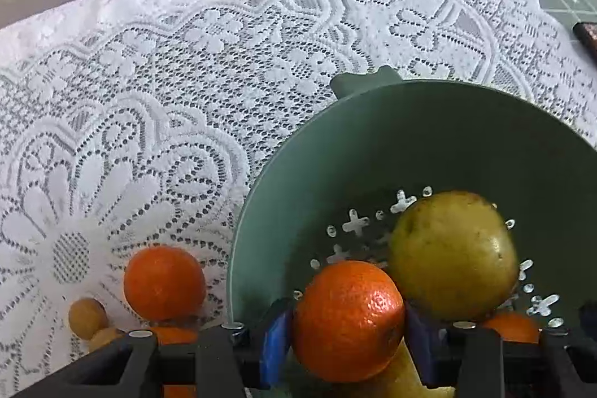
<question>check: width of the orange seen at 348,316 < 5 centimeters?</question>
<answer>yep</answer>
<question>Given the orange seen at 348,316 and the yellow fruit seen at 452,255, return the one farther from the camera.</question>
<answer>the yellow fruit</answer>
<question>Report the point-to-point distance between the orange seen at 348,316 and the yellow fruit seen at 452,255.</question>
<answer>6.8 centimeters</answer>
